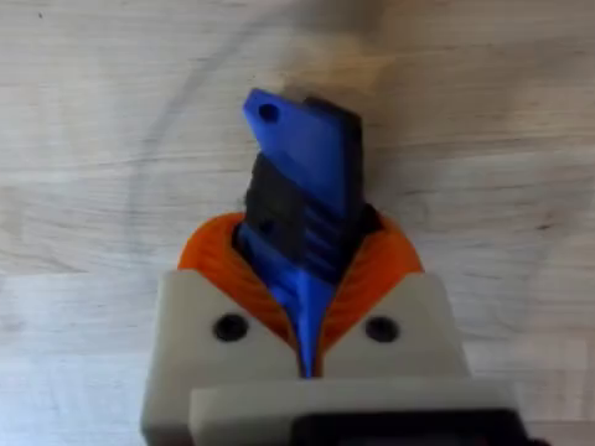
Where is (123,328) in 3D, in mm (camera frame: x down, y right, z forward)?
(55, -90, 237)

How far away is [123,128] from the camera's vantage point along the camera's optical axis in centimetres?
21.7

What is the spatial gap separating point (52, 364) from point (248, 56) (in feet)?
0.62

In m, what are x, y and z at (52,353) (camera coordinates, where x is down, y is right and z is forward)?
(0.069, -0.129, 0.242)

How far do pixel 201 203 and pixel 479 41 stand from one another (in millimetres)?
147

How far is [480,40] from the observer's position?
7.82 inches

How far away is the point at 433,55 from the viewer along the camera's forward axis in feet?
0.66

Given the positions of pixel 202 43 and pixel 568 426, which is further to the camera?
pixel 568 426

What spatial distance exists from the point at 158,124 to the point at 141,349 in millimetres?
116

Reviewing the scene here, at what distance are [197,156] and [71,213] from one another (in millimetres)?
71

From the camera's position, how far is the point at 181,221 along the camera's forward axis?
0.22 meters

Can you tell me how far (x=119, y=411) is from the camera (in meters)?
0.25

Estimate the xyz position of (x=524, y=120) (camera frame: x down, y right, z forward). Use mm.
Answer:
(-46, 103, 204)

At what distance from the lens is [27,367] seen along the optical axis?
24.5cm

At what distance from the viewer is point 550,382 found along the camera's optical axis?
227 mm

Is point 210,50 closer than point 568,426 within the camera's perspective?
Yes

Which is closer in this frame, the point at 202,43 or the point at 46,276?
the point at 202,43

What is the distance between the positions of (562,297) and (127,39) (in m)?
0.24

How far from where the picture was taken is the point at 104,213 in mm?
226

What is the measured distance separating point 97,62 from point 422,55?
150mm

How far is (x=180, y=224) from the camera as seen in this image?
0.735 ft
